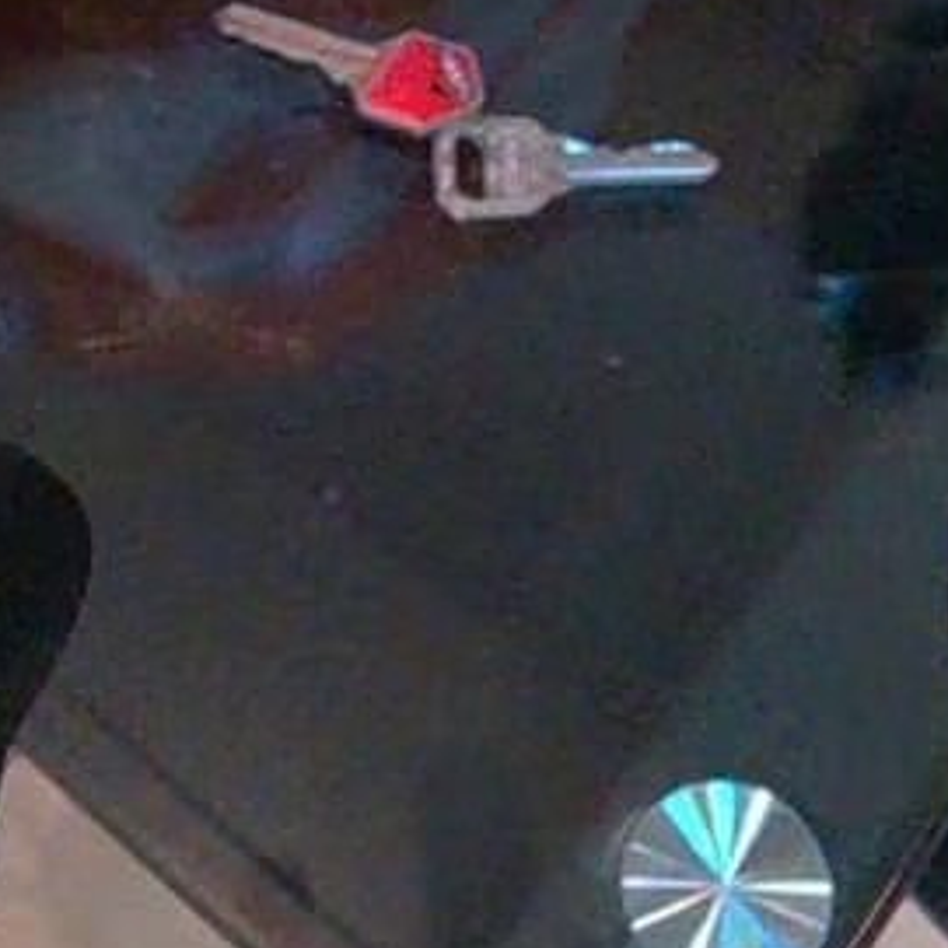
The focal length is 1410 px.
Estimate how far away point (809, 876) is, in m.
0.20
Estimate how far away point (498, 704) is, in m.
0.21
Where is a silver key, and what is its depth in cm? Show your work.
Pixel: (498, 166)
Edge pixels: (437, 173), (701, 149)
Apparent span = sqrt((701 - 437)**2 + (173 - 149)**2) = 265 px
Real span ~ 4.5 cm
Distance = focal length * real span / apparent span = 1410 * 4.5 / 265 = 23.9 cm
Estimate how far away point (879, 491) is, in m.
0.22
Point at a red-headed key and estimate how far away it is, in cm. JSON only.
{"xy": [414, 78], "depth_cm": 24.5}
